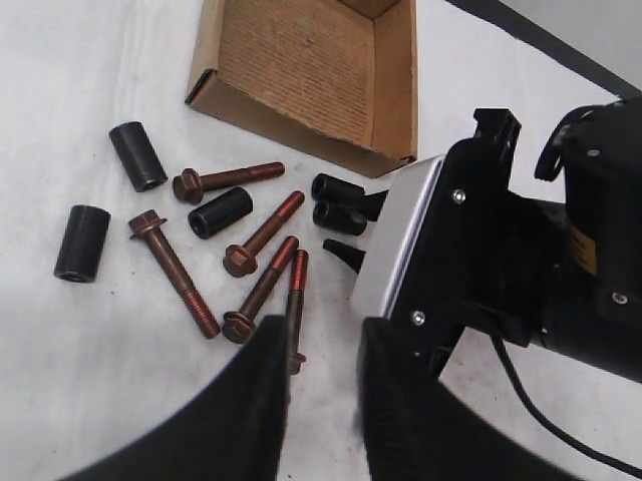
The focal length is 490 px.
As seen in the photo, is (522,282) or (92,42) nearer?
(522,282)

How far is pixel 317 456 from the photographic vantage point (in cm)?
27.8

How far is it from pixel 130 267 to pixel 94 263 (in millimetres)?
22

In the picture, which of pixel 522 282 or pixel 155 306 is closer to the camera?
pixel 522 282

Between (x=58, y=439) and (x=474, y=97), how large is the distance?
424 millimetres

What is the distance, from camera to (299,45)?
36.1cm

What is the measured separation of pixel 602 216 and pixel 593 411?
34.8 cm

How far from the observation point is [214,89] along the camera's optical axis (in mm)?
274

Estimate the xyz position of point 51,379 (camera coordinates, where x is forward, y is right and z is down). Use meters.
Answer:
(0.218, -0.118, 0.070)

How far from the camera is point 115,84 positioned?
0.899 feet

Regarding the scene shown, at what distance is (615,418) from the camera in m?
0.45

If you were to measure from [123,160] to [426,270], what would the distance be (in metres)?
0.17

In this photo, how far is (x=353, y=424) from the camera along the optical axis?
297 millimetres

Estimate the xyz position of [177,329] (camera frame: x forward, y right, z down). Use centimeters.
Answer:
(25.4, -7.4, 5.6)

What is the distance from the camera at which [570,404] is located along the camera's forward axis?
41.8 cm

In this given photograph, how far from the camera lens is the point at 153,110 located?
28.2 cm

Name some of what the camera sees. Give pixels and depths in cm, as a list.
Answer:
- cardboard box [302, 120]: 29.5 cm

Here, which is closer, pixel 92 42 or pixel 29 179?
pixel 29 179
